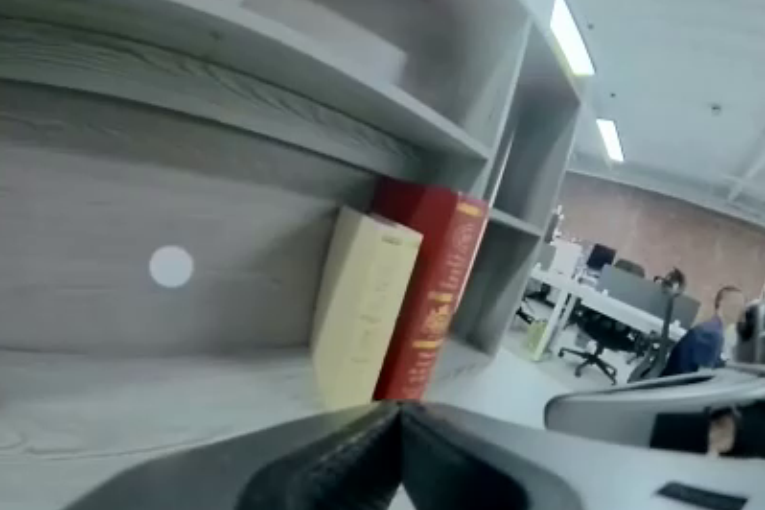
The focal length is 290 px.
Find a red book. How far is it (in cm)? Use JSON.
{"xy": [430, 292], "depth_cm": 29.6}
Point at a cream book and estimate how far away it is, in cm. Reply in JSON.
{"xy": [367, 307], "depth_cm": 26.6}
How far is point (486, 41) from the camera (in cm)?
34.0
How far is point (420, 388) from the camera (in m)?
0.33
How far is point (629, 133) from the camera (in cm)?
312.2
